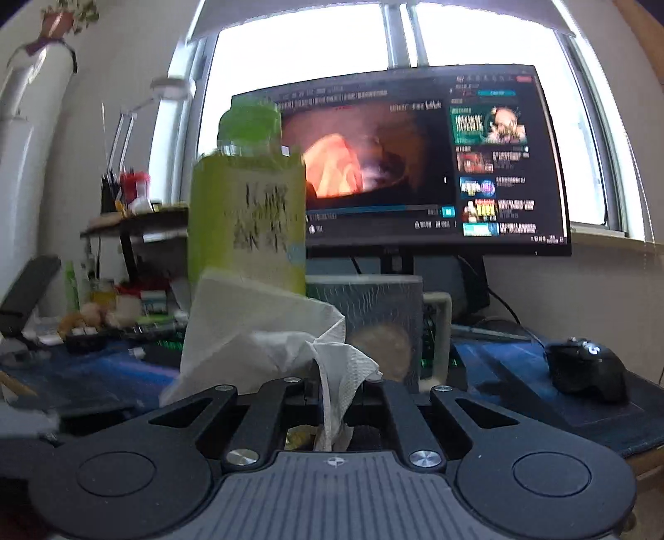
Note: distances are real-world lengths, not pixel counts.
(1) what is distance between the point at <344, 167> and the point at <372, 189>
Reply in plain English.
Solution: Best guess: 61 mm.
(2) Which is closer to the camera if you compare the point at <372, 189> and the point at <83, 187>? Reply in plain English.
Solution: That's the point at <372, 189>.
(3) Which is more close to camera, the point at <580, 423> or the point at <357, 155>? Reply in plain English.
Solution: The point at <580, 423> is in front.
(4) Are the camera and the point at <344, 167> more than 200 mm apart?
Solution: yes
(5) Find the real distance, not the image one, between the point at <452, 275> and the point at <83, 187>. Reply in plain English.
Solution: Roughly 1185 mm in a straight line.
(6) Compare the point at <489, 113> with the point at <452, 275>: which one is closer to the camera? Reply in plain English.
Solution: Looks like the point at <489, 113>.
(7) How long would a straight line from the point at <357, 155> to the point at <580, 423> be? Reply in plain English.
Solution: Roughly 469 mm.
